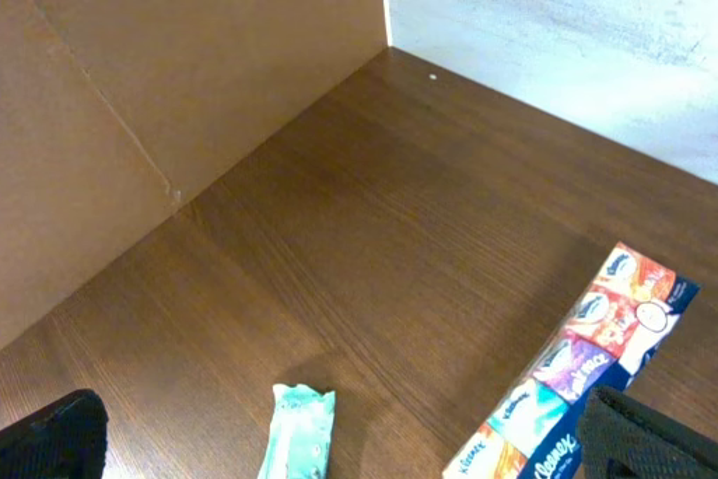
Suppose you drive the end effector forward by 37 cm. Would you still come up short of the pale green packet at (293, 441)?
No

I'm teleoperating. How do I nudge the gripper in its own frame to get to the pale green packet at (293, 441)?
You'd move 58 mm left, 244 mm down and 207 mm forward.

